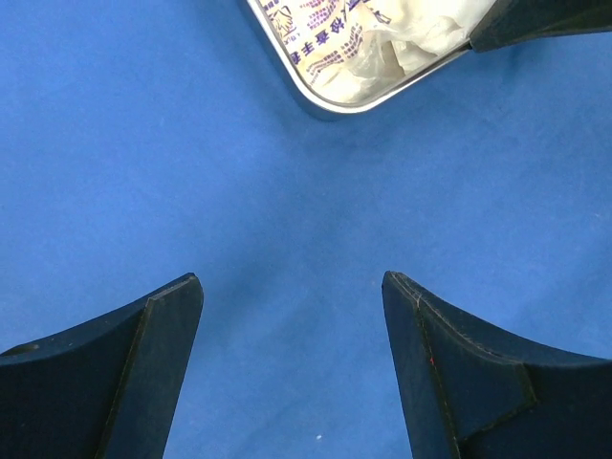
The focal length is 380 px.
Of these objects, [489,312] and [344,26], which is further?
[489,312]

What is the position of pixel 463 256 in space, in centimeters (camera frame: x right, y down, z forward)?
(9.8, 1.4, 23.7)

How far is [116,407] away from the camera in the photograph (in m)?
0.082

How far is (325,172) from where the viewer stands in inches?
8.87

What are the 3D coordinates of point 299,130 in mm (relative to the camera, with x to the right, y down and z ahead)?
(-6, -62, 223)

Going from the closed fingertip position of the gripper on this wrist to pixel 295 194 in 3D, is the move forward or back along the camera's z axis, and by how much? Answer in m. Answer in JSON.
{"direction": "forward", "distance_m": 0.074}

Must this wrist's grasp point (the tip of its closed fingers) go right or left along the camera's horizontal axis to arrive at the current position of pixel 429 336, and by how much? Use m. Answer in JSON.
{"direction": "right", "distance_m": 0.038}

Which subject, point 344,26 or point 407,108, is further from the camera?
point 407,108

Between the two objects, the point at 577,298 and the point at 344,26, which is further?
the point at 577,298

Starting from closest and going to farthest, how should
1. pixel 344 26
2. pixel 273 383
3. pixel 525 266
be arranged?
pixel 344 26 < pixel 273 383 < pixel 525 266

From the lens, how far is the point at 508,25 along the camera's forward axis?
171mm

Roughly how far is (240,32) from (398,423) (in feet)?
0.836

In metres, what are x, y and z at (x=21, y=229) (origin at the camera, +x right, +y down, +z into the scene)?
(-0.158, -0.003, 0.203)

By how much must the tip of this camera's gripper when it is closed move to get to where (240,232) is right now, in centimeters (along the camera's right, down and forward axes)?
(-3.3, -2.0, 7.0)

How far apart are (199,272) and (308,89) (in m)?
0.118

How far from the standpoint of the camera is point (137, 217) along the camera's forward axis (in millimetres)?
211

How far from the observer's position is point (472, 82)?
238mm

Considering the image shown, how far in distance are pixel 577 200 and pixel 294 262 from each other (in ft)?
0.635

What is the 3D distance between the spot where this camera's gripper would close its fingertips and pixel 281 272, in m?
0.074

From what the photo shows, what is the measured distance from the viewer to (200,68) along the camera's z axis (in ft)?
0.703

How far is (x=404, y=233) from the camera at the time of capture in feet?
0.762

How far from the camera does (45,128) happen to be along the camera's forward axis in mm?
203

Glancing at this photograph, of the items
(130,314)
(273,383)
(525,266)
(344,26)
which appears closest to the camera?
(130,314)

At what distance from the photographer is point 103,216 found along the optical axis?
0.684ft

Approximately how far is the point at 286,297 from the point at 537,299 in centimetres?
16.6

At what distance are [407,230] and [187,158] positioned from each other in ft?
0.454

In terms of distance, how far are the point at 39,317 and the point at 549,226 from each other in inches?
12.38
